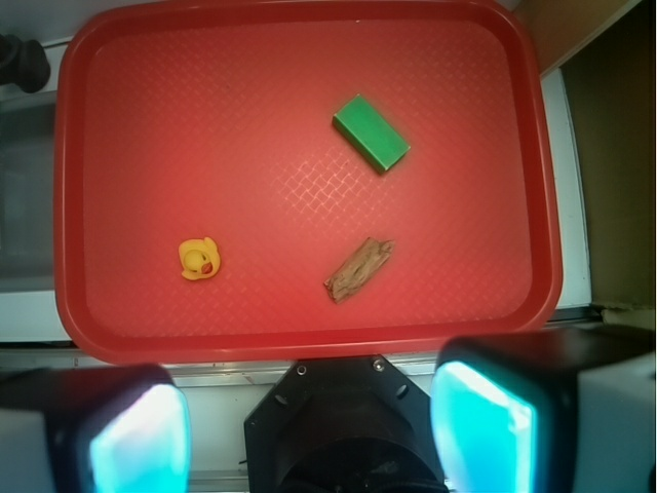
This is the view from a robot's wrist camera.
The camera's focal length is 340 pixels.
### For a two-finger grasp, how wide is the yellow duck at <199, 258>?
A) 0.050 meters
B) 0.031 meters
B

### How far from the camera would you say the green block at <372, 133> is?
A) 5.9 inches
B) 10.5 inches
B

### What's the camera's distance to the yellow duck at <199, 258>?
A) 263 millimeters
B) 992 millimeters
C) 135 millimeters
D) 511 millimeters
A

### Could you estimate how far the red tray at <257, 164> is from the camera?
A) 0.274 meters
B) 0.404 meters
A

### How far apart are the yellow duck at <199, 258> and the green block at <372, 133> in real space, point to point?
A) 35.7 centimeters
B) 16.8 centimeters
B

